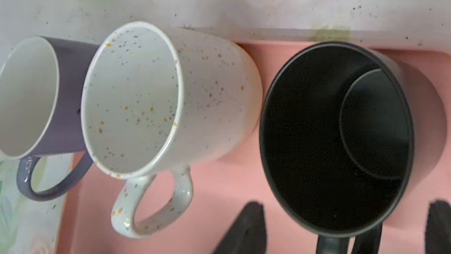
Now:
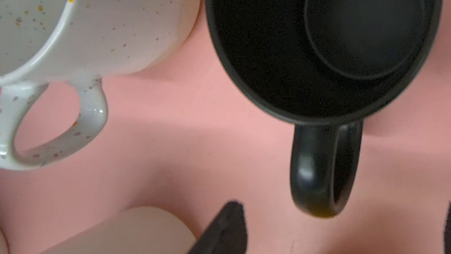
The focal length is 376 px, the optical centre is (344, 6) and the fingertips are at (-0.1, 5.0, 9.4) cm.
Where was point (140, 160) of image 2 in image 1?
[214, 229]
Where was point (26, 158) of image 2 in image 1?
[140, 229]
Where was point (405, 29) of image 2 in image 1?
[409, 143]
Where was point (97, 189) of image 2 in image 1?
[183, 251]
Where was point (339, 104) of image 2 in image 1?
[351, 213]
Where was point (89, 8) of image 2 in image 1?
[186, 128]
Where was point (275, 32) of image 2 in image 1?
[311, 143]
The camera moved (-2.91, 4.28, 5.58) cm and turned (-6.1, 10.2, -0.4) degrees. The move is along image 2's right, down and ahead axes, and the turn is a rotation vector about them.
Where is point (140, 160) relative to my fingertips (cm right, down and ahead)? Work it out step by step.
In image 1: (214, 229)
Lens distortion: small, but non-square pixels can throw off triangulation
Estimated depth ≈ 23.8 cm
Right of the camera ≈ -12.9 cm
Down from the camera ≈ 9.1 cm
From the fingertips = (right, down, depth) - fingertips = (-12.9, 9.1, 23.8) - (-0.1, 5.0, 9.4) = (-12.8, 4.1, 14.4) cm
Between the fingers? no
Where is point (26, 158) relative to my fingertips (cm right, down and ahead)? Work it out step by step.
In image 1: (140, 229)
Lens distortion: small, but non-square pixels can throw off triangulation
Estimated depth ≈ 16.5 cm
Right of the camera ≈ -13.9 cm
Down from the camera ≈ 6.2 cm
From the fingertips = (right, down, depth) - fingertips = (-13.9, 6.2, 16.5) - (-0.1, 5.0, 9.4) = (-13.8, 1.2, 7.1) cm
Between the fingers? no
